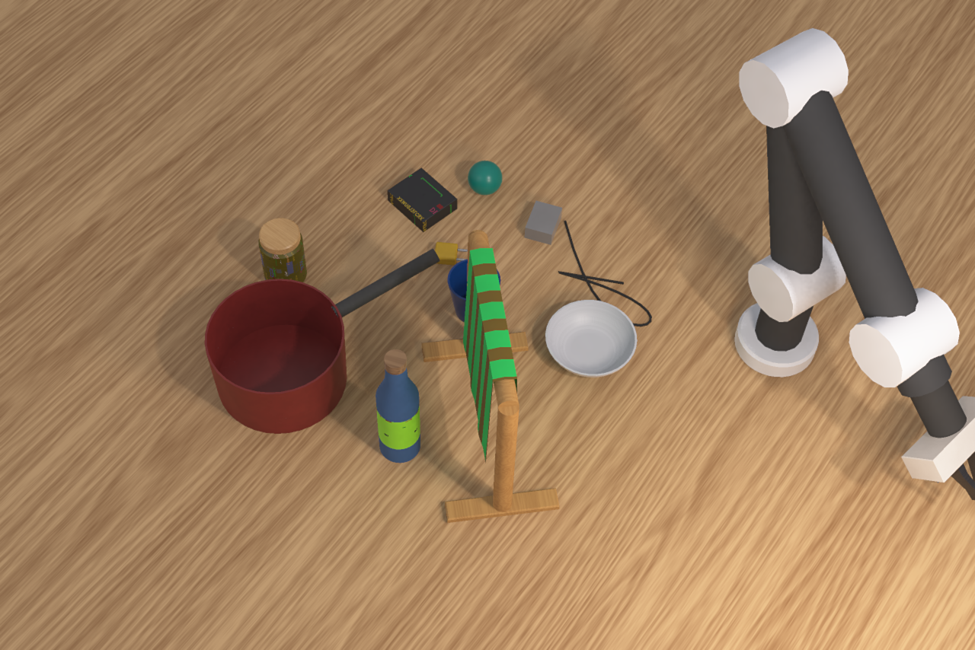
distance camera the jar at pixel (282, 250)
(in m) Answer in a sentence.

It's about 2.21 m away.

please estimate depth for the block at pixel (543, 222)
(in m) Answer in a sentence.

The depth is 2.35 m.

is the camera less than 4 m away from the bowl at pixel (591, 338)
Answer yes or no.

Yes.

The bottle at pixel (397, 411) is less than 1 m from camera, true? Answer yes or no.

No.

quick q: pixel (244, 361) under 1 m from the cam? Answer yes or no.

No.

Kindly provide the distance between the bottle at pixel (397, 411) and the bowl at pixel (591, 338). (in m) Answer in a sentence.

They're about 0.38 m apart.

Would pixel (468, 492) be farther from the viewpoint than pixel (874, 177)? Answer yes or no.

No.

